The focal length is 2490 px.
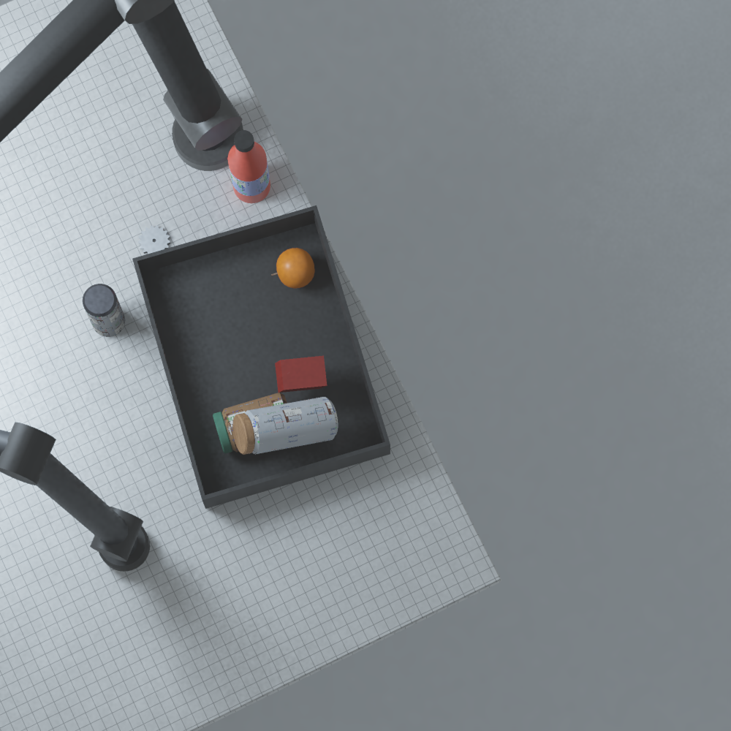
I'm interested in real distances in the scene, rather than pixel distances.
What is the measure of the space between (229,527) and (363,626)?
259 millimetres

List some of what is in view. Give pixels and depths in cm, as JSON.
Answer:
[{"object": "gear", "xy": [153, 236], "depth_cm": 396.0}, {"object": "block", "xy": [300, 373], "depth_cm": 380.8}]

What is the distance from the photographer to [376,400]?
382.6cm

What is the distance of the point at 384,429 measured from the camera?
3816 mm

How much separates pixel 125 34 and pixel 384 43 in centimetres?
92.1

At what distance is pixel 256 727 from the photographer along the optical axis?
455.3 centimetres

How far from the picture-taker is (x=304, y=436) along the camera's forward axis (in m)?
3.77

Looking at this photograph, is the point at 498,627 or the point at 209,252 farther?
the point at 498,627

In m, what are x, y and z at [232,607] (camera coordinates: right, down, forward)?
(-0.204, 0.372, 3.830)

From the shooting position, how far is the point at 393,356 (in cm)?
471.2

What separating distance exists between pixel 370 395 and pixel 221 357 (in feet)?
0.83

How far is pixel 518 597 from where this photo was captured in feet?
15.11

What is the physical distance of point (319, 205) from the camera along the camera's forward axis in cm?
478.2

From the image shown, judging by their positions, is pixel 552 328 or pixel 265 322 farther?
pixel 552 328

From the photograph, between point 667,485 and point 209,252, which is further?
point 667,485

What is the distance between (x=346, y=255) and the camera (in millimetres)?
4759

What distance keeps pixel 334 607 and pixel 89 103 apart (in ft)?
2.99

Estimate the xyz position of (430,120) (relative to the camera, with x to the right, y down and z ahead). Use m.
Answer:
(0.127, -0.474, 4.820)
